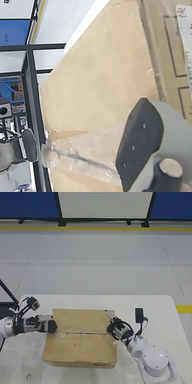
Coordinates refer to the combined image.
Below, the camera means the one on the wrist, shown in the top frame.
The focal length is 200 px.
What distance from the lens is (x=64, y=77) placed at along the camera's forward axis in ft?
0.791

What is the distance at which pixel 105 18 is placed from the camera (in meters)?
0.140

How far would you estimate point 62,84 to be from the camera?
254 mm

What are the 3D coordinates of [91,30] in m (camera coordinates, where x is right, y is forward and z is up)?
(-0.004, 0.160, 0.050)

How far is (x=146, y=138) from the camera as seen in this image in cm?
9.2

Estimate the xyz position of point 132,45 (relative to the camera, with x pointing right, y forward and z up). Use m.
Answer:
(0.021, 0.122, 0.028)

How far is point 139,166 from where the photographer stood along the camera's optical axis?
8.9 cm

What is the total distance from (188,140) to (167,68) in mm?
37

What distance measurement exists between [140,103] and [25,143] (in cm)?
28.7

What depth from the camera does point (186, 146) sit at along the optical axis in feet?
0.276

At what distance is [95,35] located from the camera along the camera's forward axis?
6.16 inches

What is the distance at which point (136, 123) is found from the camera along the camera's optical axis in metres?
0.101

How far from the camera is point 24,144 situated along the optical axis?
343 mm

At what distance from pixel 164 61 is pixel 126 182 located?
0.060m

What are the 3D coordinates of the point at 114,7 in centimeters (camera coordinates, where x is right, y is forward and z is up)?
(1.2, 12.9, 5.5)
